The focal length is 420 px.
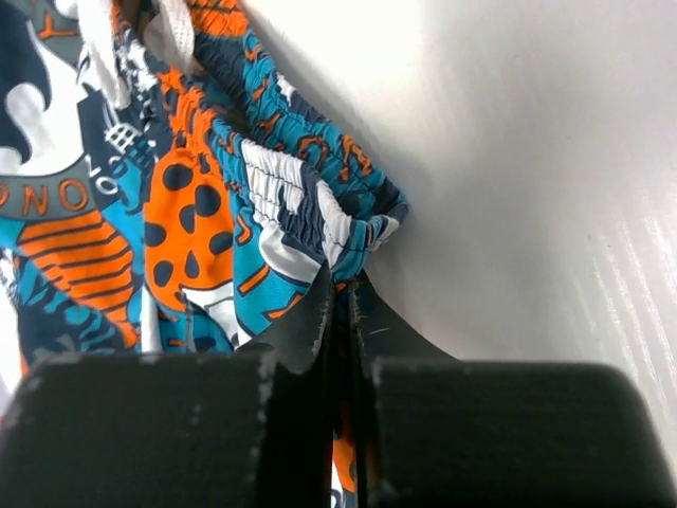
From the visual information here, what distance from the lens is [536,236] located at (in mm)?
128

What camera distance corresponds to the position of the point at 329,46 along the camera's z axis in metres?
0.162

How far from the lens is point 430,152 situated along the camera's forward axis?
14.4 cm

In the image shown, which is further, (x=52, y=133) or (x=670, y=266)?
(x=52, y=133)

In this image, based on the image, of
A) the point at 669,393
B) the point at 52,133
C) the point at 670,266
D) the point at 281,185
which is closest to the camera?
the point at 669,393

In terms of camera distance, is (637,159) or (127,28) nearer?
(637,159)

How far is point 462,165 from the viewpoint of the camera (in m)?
0.138

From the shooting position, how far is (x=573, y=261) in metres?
0.123

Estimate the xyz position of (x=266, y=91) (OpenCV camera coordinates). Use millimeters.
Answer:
(-29, -66, 168)

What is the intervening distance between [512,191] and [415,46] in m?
0.061

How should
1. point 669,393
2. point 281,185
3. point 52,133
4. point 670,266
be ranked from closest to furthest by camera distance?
point 669,393 < point 670,266 < point 281,185 < point 52,133

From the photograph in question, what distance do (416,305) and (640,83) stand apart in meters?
0.096

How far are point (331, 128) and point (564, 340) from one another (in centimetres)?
10.7

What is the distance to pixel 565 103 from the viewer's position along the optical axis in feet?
0.387

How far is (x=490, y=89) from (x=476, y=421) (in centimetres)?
12.2

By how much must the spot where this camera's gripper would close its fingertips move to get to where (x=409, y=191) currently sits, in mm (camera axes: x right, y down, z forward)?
(28, -40, 1)

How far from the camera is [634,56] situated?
4.21 inches

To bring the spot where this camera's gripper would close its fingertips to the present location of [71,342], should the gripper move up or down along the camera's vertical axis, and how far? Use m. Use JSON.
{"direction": "down", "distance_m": 0.049}

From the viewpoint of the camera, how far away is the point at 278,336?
92 mm

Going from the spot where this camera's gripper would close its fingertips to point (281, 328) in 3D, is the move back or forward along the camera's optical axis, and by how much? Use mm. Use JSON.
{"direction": "back", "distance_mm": 52}

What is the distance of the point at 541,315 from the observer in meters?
0.130

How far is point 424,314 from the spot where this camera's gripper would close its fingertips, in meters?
0.035

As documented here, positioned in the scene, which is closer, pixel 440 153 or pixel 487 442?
pixel 487 442

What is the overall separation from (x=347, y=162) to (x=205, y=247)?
0.086 metres

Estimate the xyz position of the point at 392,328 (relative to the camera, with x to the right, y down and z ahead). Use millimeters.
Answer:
(13, 17, 97)

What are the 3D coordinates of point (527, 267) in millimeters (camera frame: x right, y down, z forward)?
(61, 4, 131)
